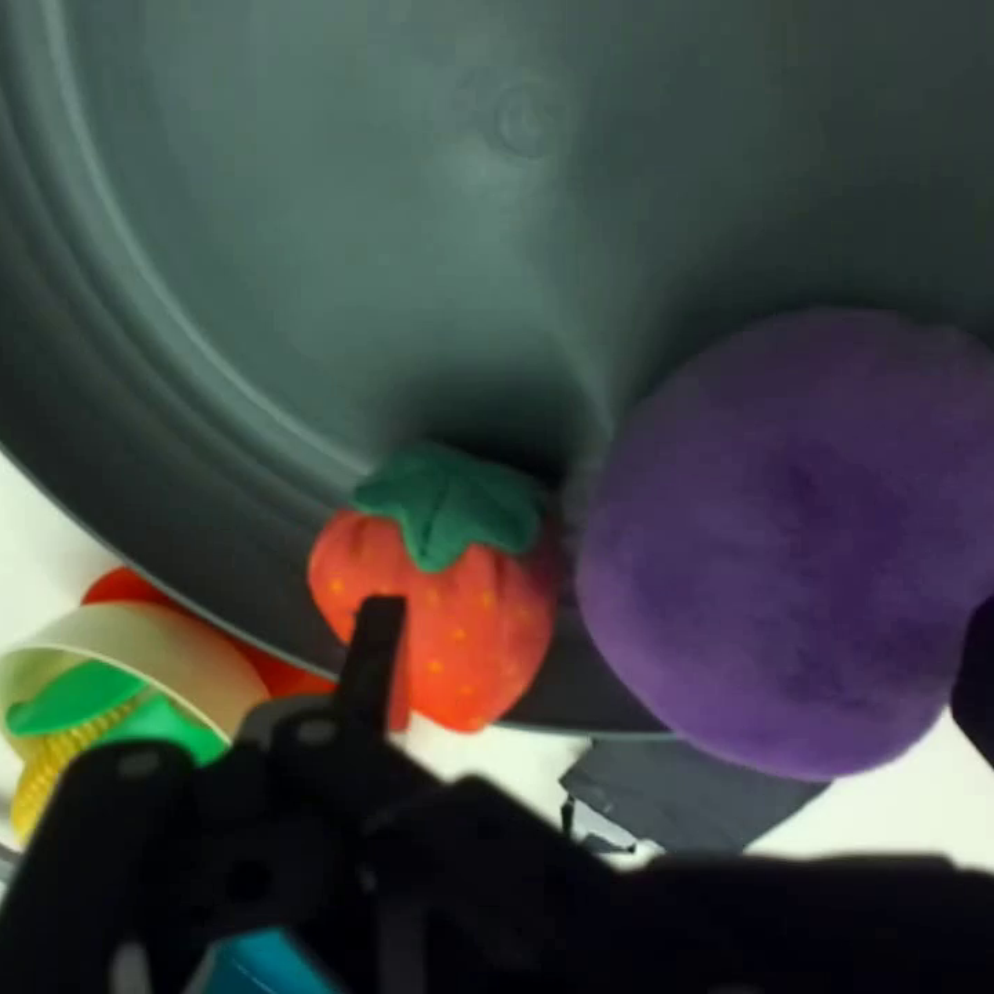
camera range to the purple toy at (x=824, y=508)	0.149 m
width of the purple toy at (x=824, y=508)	0.062 m
